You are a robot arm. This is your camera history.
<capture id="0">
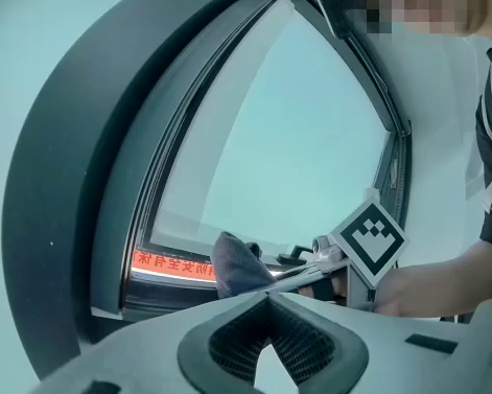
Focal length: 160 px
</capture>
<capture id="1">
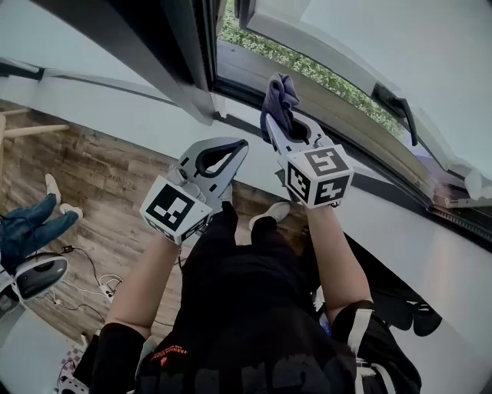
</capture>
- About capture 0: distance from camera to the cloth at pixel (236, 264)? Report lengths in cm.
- 17.7 cm
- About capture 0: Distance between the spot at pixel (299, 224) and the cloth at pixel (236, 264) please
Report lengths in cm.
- 34.4 cm
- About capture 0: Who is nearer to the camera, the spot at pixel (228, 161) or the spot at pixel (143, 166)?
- the spot at pixel (143, 166)
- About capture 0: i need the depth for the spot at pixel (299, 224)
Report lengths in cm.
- 47.0 cm
